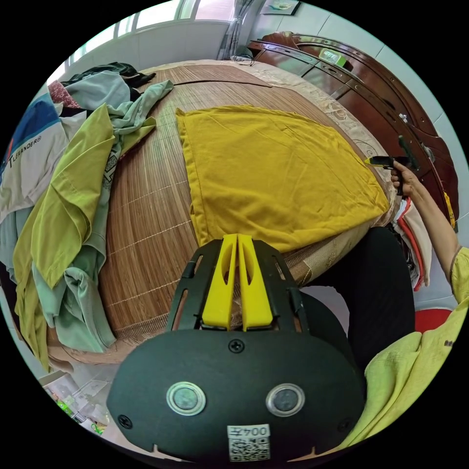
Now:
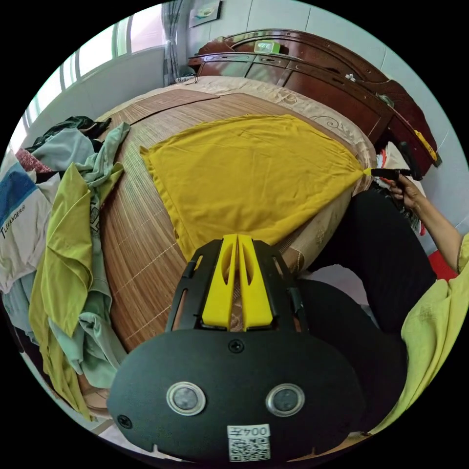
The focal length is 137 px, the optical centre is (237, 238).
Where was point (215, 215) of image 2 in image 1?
[239, 203]
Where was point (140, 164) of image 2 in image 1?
[174, 126]
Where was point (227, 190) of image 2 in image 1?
[257, 182]
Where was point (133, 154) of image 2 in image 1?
[170, 113]
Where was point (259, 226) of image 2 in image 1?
[278, 229]
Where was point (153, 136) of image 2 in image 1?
[195, 102]
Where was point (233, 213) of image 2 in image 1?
[257, 207]
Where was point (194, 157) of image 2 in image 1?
[232, 137]
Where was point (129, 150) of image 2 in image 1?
[167, 109]
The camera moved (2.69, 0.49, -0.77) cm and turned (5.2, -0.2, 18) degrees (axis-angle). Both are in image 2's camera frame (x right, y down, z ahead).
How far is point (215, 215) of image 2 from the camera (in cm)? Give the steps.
Same point in image 1: (239, 203)
Lens distortion: small
Without the rotation = (239, 203) rotated by (-5.2, 0.2, -18) degrees = (231, 217)
Disparity in x = 231 - 215 = 16 px
Pixels from centre = 231 - 237 = -6 px
Depth = (focal length * move right - pixels from centre * move ahead) / disparity = (137 * 2.69 - (-6) * (-0.77)) / 16 = (368.53 - 4.62) / 16 = 363.91 / 16 = 22.7 cm
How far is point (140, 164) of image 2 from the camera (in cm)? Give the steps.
Same point in image 1: (174, 126)
Lens distortion: too large to triangulate
Depth: about 29.3 cm
